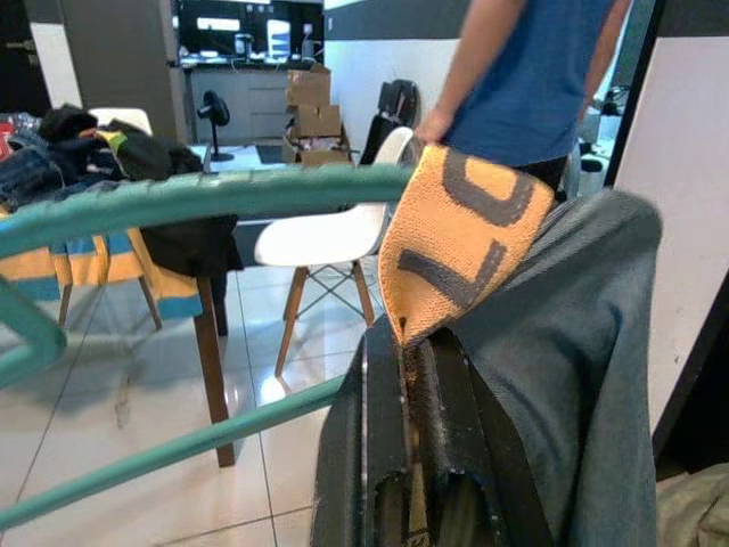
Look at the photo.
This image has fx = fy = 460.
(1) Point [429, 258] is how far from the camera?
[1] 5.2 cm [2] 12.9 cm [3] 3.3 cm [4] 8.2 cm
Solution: [4] 8.2 cm
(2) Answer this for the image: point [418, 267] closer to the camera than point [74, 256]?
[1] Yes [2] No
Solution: [1] Yes
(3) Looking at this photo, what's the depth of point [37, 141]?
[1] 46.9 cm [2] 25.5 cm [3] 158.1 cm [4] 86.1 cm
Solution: [4] 86.1 cm
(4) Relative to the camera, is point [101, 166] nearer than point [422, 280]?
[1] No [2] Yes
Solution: [1] No
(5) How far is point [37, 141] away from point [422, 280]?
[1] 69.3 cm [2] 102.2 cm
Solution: [2] 102.2 cm
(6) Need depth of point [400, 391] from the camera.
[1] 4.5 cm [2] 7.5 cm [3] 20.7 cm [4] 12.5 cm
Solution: [2] 7.5 cm
